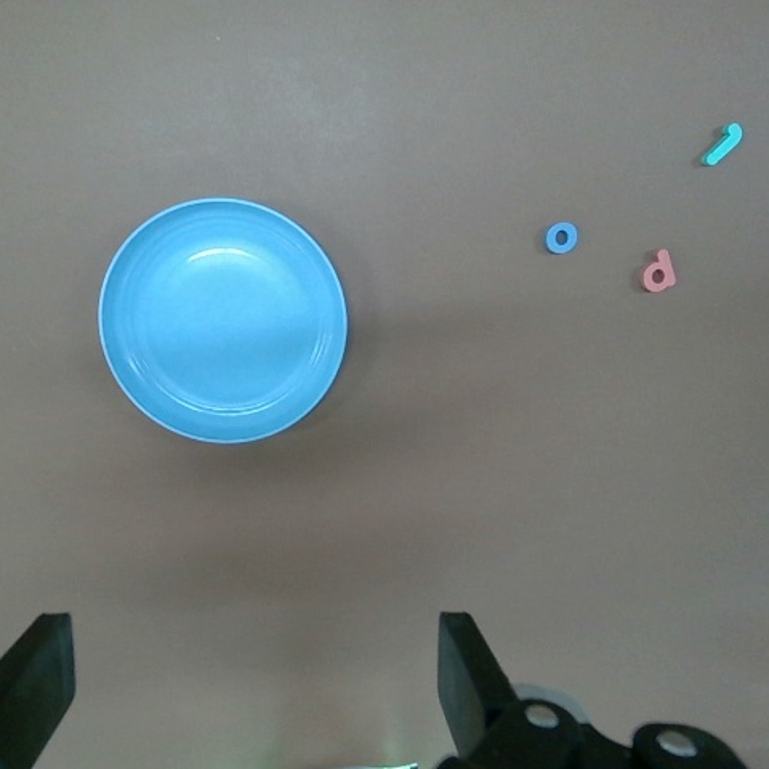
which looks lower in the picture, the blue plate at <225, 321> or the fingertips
the fingertips
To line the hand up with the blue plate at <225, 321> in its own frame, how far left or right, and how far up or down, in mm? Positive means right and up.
-49, 89
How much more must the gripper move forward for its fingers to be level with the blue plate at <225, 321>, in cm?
35.9
